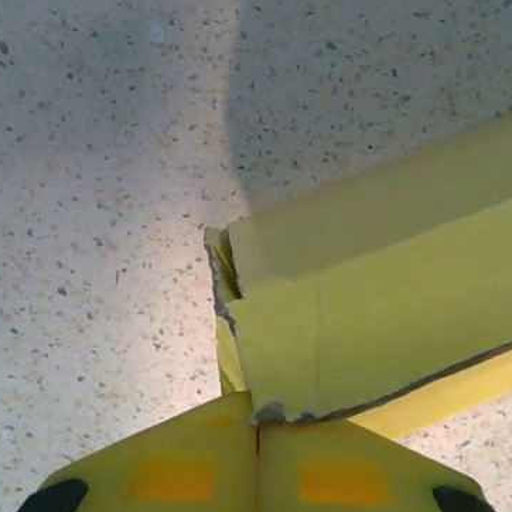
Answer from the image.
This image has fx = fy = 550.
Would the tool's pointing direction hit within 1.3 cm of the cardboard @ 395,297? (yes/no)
no
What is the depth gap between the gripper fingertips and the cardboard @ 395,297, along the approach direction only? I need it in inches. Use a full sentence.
The remaining forward travel before the fingers are even with the cardboard @ 395,297 is 0.6 in.
